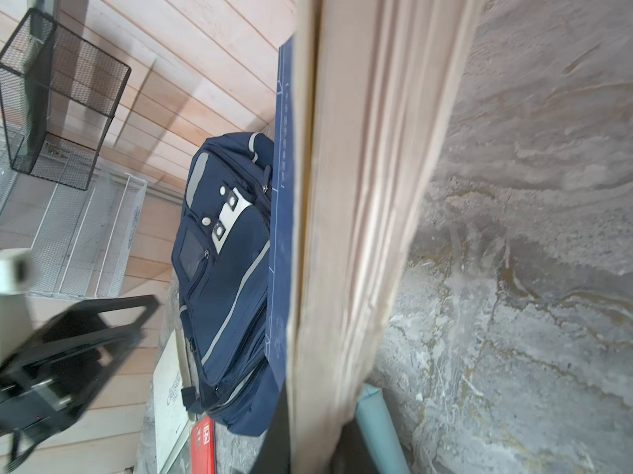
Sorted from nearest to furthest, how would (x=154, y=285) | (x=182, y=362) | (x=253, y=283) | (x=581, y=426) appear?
(x=581, y=426), (x=253, y=283), (x=182, y=362), (x=154, y=285)

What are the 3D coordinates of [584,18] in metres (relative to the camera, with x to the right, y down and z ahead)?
(0.217, -0.165, 0.216)

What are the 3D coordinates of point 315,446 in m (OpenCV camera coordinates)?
(0.000, 0.048, 0.066)

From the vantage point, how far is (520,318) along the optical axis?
0.656ft

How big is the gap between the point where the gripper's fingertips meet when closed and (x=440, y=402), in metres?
0.184

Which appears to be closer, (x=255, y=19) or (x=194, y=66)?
(x=255, y=19)

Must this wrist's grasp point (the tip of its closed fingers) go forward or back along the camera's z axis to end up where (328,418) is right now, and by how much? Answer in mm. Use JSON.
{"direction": "back", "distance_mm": 28}

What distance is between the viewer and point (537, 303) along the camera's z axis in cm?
19.5

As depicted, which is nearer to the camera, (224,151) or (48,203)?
(224,151)

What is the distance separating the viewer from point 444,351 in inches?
9.08

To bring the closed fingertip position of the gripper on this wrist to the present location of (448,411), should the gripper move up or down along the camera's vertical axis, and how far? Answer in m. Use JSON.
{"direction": "down", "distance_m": 0.083}

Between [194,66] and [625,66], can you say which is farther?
[194,66]

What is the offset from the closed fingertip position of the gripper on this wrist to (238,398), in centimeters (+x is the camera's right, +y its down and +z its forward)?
(-9.3, 13.7, 23.2)

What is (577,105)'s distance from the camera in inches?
8.11

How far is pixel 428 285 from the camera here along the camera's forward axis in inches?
9.97

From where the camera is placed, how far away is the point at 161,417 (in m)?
0.583

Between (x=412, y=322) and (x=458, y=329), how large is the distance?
0.132ft

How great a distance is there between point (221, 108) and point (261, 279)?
0.438 meters

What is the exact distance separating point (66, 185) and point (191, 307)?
0.475m

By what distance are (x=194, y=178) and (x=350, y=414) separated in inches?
21.04

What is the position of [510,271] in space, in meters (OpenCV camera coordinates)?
(0.151, 0.025, 0.211)

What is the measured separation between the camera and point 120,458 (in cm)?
68.9

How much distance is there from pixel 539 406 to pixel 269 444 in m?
0.208

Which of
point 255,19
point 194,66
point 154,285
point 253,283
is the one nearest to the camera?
point 253,283

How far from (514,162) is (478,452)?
21.4 centimetres

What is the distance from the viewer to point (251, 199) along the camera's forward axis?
0.413 meters

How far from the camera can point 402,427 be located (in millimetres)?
239
